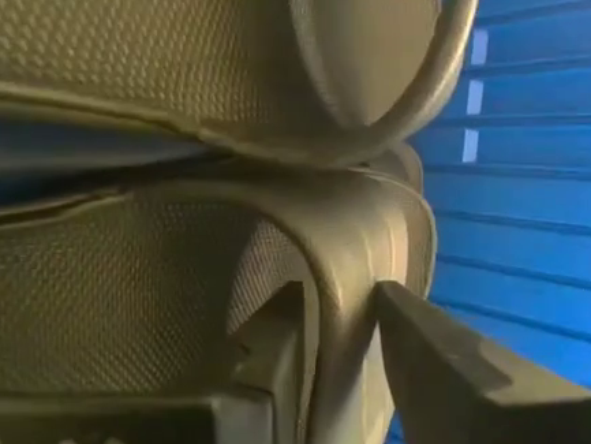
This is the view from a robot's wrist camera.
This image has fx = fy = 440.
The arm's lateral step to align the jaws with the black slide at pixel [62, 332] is 5.9 cm to the left.
